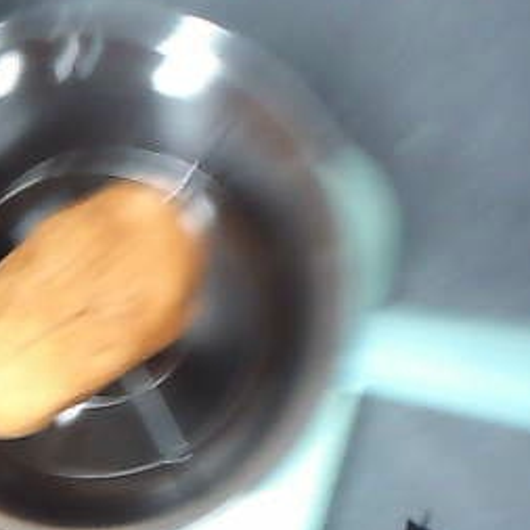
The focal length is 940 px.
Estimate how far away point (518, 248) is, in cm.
41.1
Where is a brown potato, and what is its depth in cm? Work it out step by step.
Position in the image: (91, 296)
Endpoints: (21, 245), (110, 379)
Apparent size = sqrt((110 - 21)**2 + (379 - 245)**2) = 161 px
Physical size ~ 4.6 cm
Depth = focal length * physical size / apparent size = 940 * 4.6 / 161 = 26.9 cm
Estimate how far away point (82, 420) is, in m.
0.288
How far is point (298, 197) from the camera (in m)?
0.268
